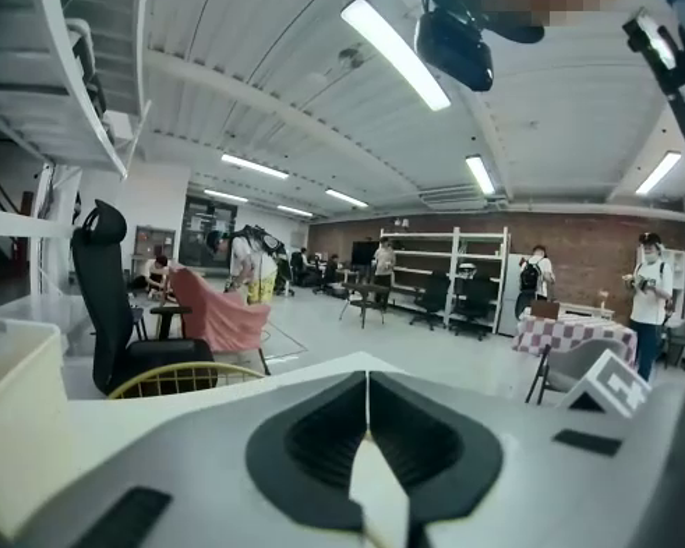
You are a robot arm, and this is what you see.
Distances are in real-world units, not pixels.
Next, the distance between the spot at [335, 292] and the spot at [264, 162]. 11.9 ft
Which is at a greater distance from the camera, the spot at [375, 85] or the spot at [335, 292]? The spot at [335, 292]
Guess how far the spot at [264, 162] is from the lens. 12.8 ft
